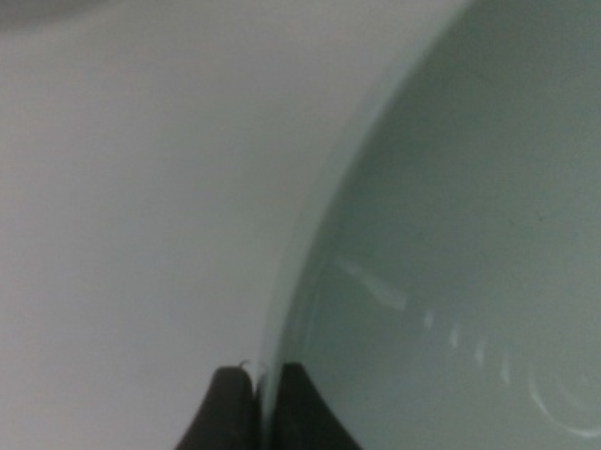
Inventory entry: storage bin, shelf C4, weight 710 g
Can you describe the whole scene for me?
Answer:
A pale green object with a smooth, curved rim fills the right side of the view, with some shiny reflections on its surface. To the left is a plain, pale grey surface, and dark gripper tips show at the bottom edge. The picture is dim and a little blurry.
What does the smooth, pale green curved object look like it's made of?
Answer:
It looks like a glossy, smooth material, perhaps plastic or glazed ceramic.
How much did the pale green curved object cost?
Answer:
The photo doesn't show its price, so I can't tell.
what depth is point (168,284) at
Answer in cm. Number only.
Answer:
21.6
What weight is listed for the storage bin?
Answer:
The listed weight is 710 g.
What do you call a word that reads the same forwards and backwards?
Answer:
A palindrome.
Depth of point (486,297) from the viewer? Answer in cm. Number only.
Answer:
14.9
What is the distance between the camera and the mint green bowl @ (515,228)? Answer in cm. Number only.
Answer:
14.8
